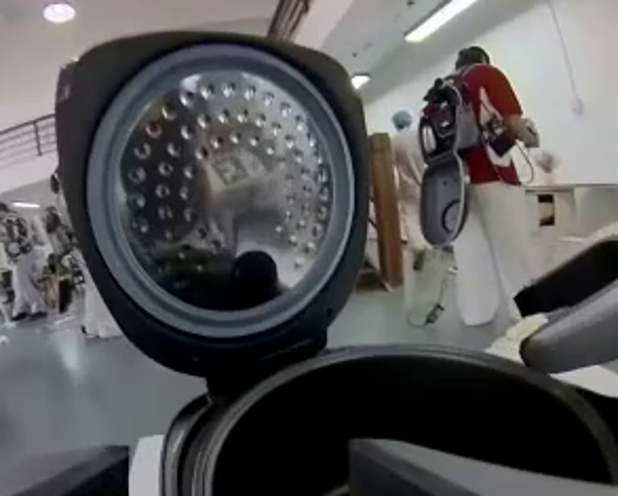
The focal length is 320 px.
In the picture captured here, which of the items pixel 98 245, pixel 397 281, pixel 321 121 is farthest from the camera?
pixel 397 281

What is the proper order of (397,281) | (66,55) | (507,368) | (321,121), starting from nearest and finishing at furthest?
(507,368)
(321,121)
(397,281)
(66,55)

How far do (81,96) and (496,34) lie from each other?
11.434 ft

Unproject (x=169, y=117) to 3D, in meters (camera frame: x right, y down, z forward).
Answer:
(-0.094, -0.094, 0.202)

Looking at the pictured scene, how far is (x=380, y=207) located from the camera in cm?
264.1

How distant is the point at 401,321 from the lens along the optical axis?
201.7 centimetres

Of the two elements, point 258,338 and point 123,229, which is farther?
point 258,338

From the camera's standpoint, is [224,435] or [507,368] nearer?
[224,435]

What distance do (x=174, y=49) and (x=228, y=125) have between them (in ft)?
0.223

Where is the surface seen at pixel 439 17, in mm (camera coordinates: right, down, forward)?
(1153, -1912, 2391)

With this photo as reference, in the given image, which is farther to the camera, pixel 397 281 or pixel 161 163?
pixel 397 281

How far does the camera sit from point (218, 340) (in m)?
0.239

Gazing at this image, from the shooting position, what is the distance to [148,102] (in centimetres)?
18.9

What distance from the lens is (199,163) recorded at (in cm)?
22.3

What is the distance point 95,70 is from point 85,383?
7.238ft

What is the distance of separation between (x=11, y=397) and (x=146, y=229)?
2426mm

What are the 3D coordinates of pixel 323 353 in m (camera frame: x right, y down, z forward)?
(0.015, 0.095, 0.280)

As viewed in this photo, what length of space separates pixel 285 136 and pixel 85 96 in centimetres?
15.9

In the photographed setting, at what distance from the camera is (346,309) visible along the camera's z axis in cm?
234.8

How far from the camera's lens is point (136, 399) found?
1448 millimetres

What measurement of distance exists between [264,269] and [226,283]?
38mm

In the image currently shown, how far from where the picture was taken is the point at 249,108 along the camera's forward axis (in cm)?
24.1

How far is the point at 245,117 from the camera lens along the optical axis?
24.0 centimetres
